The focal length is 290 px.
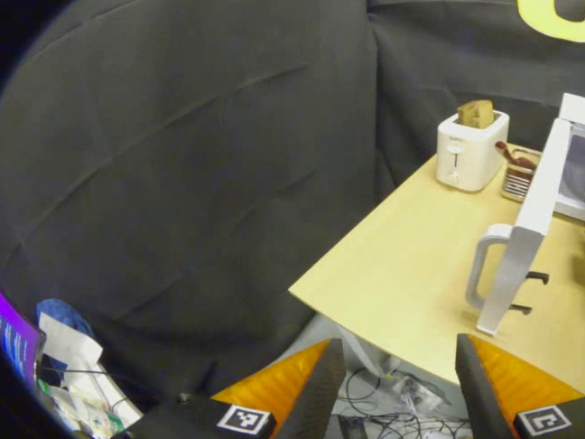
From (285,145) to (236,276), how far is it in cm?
47.6

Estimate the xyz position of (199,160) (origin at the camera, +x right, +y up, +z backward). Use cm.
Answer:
(-25.2, 16.5, -70.9)

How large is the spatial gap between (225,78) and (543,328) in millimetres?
909

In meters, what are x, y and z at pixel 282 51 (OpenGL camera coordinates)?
(-0.078, 0.521, -0.691)

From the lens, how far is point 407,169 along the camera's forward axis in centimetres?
112.0

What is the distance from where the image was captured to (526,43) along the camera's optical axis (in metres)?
0.499

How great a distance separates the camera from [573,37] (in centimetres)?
36.3

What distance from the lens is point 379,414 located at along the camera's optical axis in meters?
0.818

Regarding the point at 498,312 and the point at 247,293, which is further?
the point at 247,293

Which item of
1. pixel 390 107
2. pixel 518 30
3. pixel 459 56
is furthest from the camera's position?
pixel 390 107

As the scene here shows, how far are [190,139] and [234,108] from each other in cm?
14.3

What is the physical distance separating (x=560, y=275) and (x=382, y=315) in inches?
13.75

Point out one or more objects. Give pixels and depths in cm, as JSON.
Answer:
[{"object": "white toaster", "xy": [470, 151], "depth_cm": 52.3}, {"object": "table", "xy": [410, 279], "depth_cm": 47.2}, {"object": "small rack", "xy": [516, 175], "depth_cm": 49.8}]

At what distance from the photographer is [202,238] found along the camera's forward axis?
793 mm

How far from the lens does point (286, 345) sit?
45.55 inches

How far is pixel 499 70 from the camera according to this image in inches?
24.68

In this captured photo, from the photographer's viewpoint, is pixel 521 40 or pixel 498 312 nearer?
pixel 498 312

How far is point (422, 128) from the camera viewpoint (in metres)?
0.958
